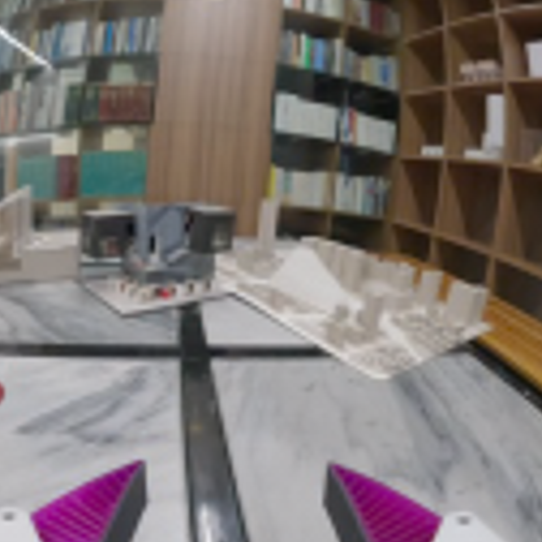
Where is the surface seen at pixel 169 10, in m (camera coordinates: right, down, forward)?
(-0.594, -1.751, 1.950)

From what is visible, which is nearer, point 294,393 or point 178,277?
point 294,393

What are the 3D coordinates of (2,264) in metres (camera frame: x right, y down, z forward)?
(-0.697, -0.043, 0.804)

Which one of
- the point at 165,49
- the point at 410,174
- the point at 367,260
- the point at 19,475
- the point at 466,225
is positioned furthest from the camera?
the point at 410,174

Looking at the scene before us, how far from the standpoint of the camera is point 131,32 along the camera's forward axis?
1.94 m

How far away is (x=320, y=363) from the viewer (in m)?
0.60

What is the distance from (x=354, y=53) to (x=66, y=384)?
8.921 feet

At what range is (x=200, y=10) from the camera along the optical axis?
1993 mm

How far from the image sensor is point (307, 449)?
1.273 feet

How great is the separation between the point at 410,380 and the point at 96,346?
1.706 feet

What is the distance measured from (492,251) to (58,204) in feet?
8.67

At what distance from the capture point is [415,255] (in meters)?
2.81

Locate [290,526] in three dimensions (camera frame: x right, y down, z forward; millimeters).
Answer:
(22, 222, 275)

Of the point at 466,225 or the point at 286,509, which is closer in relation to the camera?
the point at 286,509

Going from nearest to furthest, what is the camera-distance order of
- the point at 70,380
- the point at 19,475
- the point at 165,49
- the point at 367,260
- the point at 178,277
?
the point at 19,475
the point at 70,380
the point at 178,277
the point at 367,260
the point at 165,49

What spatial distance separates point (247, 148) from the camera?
230.6 cm

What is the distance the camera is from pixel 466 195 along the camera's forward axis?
2.17m

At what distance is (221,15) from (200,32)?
199 mm

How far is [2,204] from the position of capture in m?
0.83

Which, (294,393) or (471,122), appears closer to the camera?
(294,393)

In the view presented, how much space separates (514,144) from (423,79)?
1139 mm

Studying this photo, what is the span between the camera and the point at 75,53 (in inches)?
73.71

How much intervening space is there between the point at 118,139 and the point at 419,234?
2246mm
